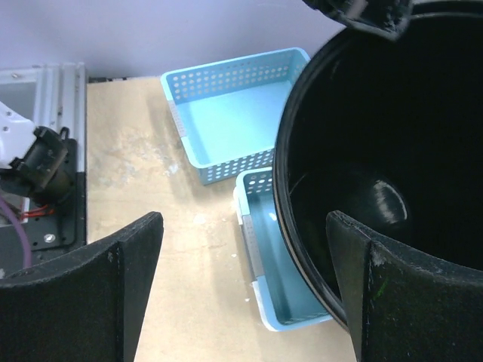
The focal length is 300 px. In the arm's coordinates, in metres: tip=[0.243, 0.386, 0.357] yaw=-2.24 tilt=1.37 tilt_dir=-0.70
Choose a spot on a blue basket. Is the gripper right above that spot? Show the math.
Blue basket: pixel (289, 305)
Going straight down, the gripper lands at: (216, 298)
Offset right in the picture ~ 0.104 m
Offset up in the picture ~ -0.014 m
Picture right, in the arm's axes = (cos(yaw), sin(yaw)) = (cos(-2.24), sin(-2.24)) = (-0.620, -0.784)
Picture up, in the arm's axes = (-sin(yaw), cos(yaw)) = (0.784, -0.620)
Move = offset right * picture right + offset up * picture up = 0.104 * (-0.620, -0.784) + (-0.014) * (0.784, -0.620) = (-0.075, -0.073) m
Goal = tip + move = (0.243, 0.386) + (-0.075, -0.073) = (0.168, 0.313) m
Distance to move = sqrt((-0.075)**2 + (-0.073)**2) = 0.105 m
Lined up (within 0.02 m)? 0.105 >= 0.02, so no
